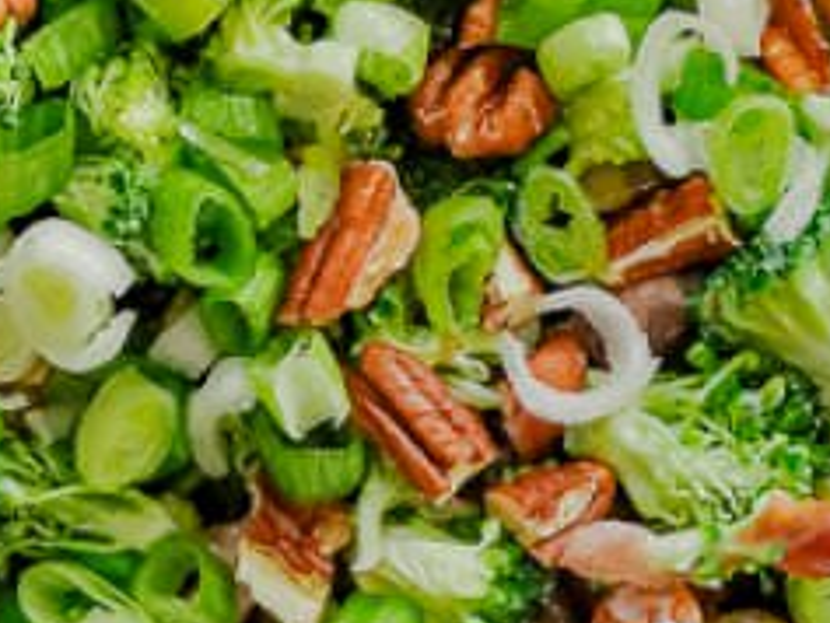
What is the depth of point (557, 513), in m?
0.529
